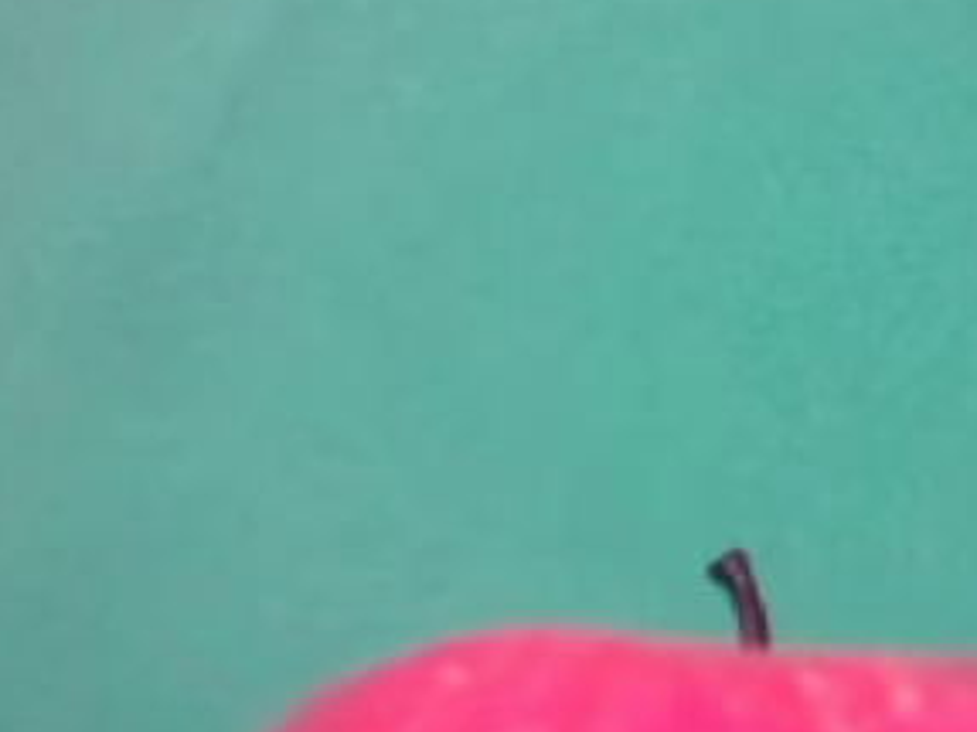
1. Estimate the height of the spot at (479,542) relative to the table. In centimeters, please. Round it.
0
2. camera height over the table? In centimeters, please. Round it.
16
